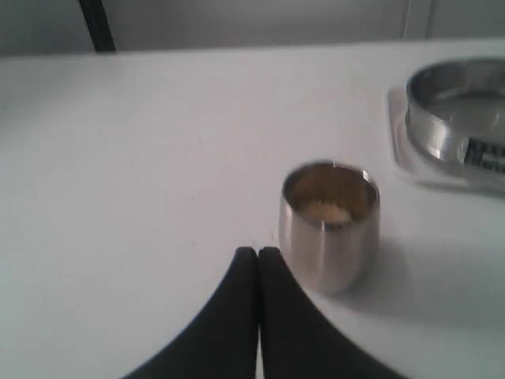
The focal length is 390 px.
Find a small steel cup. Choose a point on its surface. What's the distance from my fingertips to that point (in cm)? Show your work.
Where the fingertips would meet: at (257, 275), depth ~ 12.0 cm
Small steel cup: at (327, 256), depth ~ 25.5 cm
Forward = object depth - fingertip depth = 25.5 - 12.0 = 13.5 cm
Right of the fingertips ~ 4.8 cm
Down from the fingertips ~ 2.3 cm
Total distance = sqrt(forward**2 + right**2 + down**2) = sqrt(13.5**2 + 4.8**2 + 2.3**2) = 14.5 cm
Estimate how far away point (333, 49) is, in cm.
66.9
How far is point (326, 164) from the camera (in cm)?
29.3
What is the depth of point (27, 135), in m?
0.51
